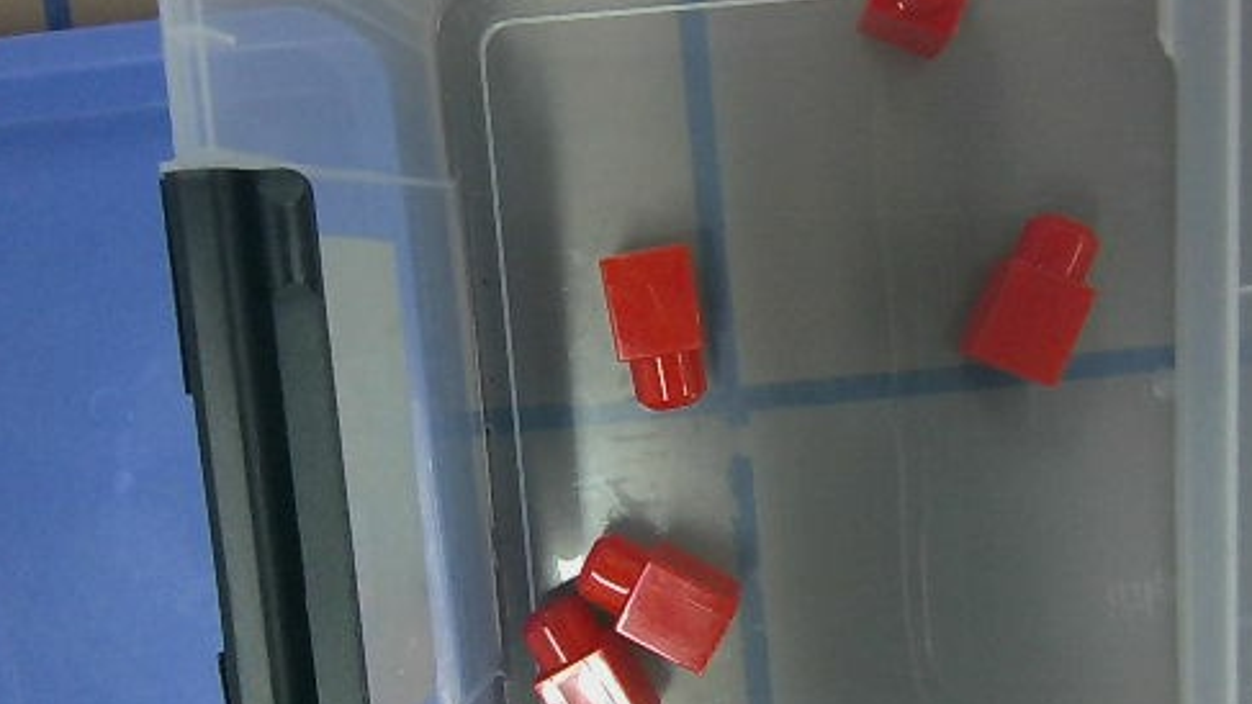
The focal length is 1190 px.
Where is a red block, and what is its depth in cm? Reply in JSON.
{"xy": [1034, 309], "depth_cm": 40.2}
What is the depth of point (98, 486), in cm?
46.5
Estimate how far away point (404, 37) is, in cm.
41.4
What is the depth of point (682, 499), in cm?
45.4
